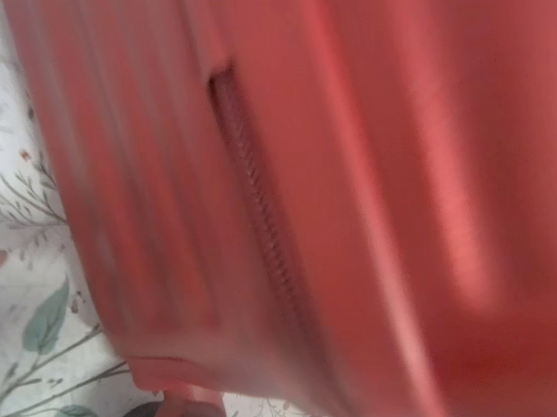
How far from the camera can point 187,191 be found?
9.9 centimetres

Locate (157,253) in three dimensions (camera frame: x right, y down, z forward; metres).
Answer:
(-0.040, 0.014, 0.113)

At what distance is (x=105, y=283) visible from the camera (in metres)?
0.138

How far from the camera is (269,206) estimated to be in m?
0.081

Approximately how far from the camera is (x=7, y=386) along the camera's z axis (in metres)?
0.121

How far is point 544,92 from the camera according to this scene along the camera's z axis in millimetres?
58

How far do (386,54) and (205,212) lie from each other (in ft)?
0.183

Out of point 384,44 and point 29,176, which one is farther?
point 29,176

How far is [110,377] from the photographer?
15.3 centimetres

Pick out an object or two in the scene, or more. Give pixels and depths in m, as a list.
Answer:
- side seam zipper (257,190): 0.082 m

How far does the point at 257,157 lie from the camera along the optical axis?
0.261 ft

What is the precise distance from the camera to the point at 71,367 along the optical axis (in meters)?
0.140

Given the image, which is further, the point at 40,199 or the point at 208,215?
the point at 40,199

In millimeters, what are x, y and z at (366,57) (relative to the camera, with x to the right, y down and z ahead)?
(14, -24, 65)

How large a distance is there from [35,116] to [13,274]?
66mm

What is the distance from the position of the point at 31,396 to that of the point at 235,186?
11.6 cm

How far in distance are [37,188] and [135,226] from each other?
0.063 metres

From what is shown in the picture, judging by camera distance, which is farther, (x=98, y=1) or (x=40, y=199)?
(x=40, y=199)
